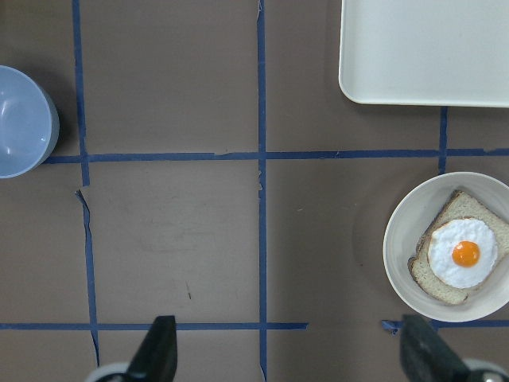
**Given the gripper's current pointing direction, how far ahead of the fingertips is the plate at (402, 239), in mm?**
About 335mm.

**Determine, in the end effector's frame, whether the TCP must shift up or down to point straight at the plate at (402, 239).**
Go down.

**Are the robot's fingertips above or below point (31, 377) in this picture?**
In the picture, the robot's fingertips are above point (31, 377).

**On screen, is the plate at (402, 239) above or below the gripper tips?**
In the camera image, the plate at (402, 239) is above the gripper tips.

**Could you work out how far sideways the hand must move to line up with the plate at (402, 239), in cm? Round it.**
Roughly 18cm to the right.

